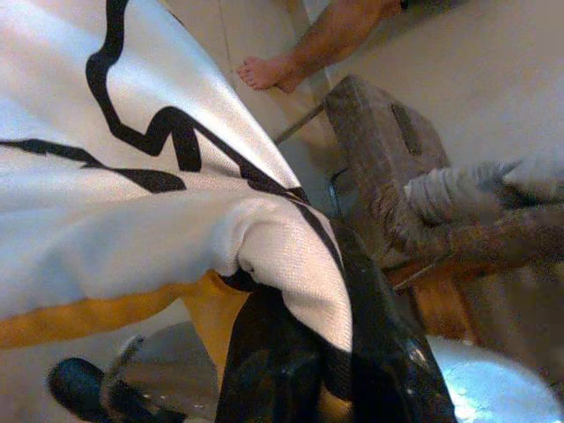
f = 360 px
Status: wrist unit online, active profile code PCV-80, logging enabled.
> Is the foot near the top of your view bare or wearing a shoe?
Bare
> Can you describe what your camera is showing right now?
I see white fabric with black lines and a yellow-orange edge held up close by dark gripper fingers, with a grey-brown upholstered piece of furniture and a person's bare foot on the floor behind it.
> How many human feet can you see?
I can see one foot.
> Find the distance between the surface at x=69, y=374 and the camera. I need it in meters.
0.559
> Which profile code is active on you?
PCV-80
